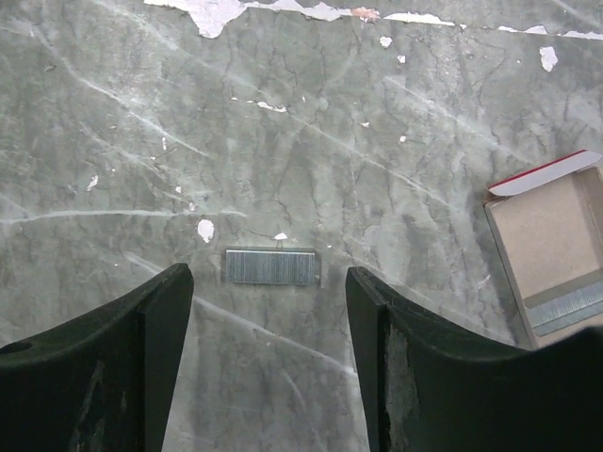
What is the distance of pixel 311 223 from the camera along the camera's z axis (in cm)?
15.7

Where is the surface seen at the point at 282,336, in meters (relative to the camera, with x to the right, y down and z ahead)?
(-0.008, 0.044, 0.162)

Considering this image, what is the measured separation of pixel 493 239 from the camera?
0.526ft

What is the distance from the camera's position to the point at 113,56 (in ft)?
0.484

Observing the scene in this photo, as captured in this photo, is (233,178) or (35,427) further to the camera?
(233,178)

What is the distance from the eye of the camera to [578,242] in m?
0.160

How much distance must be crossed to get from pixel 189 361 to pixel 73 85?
0.377 ft

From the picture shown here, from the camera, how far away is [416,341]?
76 millimetres

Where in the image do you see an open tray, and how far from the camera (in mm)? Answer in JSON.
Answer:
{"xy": [556, 227], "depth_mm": 160}

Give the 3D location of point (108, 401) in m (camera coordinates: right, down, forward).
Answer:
(-0.038, 0.035, 0.079)

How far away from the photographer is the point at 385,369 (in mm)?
92

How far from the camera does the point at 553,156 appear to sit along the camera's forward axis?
0.516 ft

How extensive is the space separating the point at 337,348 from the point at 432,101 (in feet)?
0.333

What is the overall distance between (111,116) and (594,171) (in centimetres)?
18.0

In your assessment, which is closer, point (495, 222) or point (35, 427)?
point (35, 427)

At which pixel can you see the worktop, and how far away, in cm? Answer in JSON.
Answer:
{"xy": [20, 141], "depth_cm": 15.0}

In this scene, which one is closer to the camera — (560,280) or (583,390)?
(583,390)

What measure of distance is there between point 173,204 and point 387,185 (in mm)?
82

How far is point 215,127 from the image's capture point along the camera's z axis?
152mm
